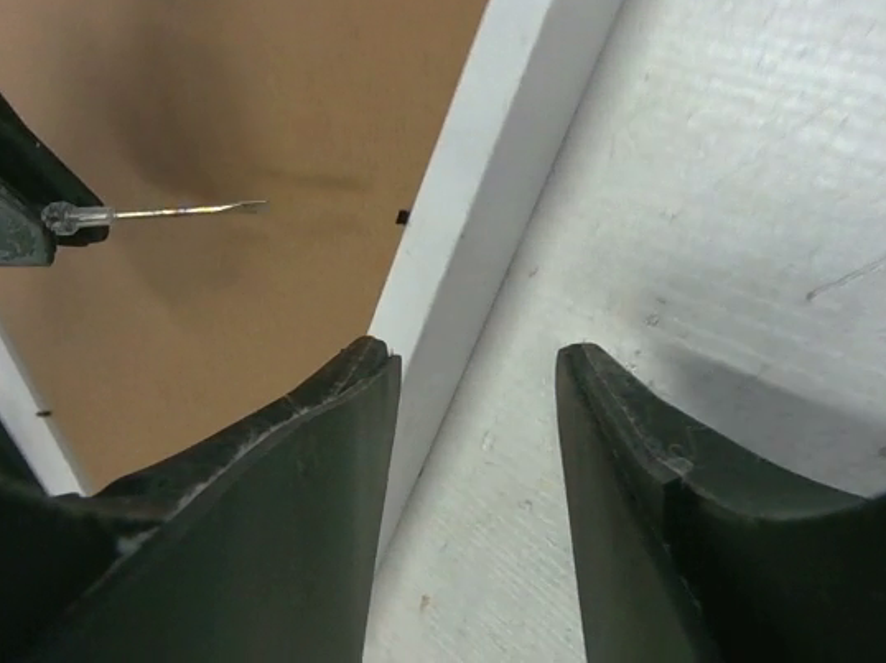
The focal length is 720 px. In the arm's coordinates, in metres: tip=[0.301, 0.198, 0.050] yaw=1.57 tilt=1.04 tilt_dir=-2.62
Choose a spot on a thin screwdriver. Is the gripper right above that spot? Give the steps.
Thin screwdriver: pixel (65, 217)
Going straight down, the gripper lands at: (582, 335)
Gap right in the picture ~ -0.132 m
Gap up in the picture ~ 0.031 m
Picture right, in the arm's axes = (cos(yaw), sin(yaw)) = (cos(1.57), sin(1.57)) = (0.001, 1.000)
Picture up, in the arm's axes = (-sin(yaw), cos(yaw)) = (-1.000, 0.001)
Move = gap right * picture right + gap up * picture up = -0.132 * (0.001, 1.000) + 0.031 * (-1.000, 0.001) = (-0.031, -0.132) m
New position = tip + move = (0.301, 0.198) + (-0.031, -0.132) = (0.270, 0.066) m
Distance to move = sqrt((-0.031)**2 + (-0.132)**2) = 0.136 m
Lined up (within 0.02 m)? 0.136 >= 0.02, so no
